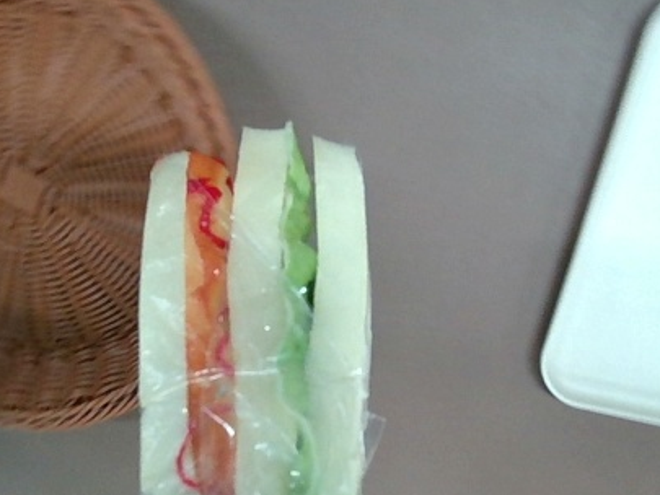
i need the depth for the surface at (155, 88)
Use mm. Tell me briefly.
The estimated depth of the surface at (155, 88) from the camera is 391 mm.

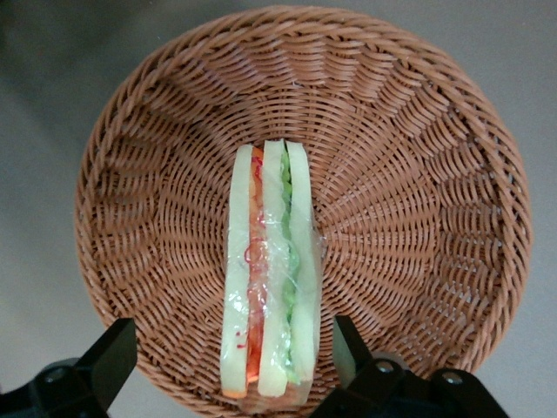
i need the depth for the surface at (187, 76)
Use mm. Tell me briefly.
The estimated depth of the surface at (187, 76) from the camera is 209 mm.

